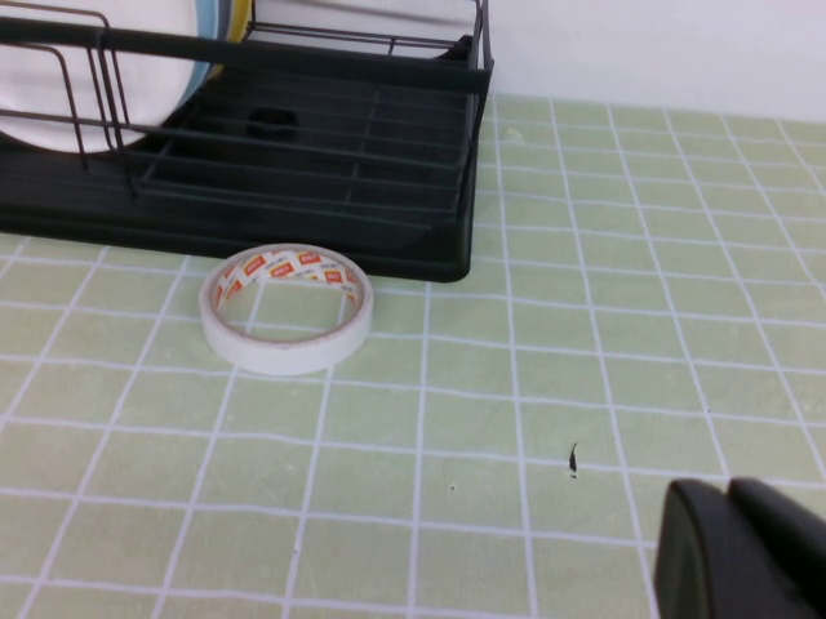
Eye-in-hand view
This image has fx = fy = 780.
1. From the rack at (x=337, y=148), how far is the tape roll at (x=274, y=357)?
20 centimeters
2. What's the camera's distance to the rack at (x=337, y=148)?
54 centimeters
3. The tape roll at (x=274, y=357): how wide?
9 centimeters
